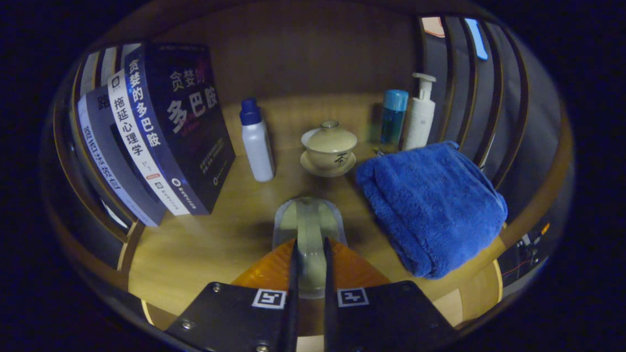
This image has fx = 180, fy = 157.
please estimate depth for the tabletop at column 204, row 245
Give it in mm. Answer in a sentence. Answer n/a if you can't see it.
Answer: Its depth is about 170 mm.
Tell me the distance between the camera and the blue towel. Give it in mm. Tell me briefly. Answer n/a if you can't see it.
Answer: Approximately 138 mm.
What's nearer the camera in this picture, the spot at pixel column 175, row 196 or the spot at pixel column 272, row 262? Answer in a sentence.
Answer: The spot at pixel column 272, row 262 is the nearer one.
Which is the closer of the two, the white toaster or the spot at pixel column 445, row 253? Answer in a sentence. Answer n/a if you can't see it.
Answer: n/a
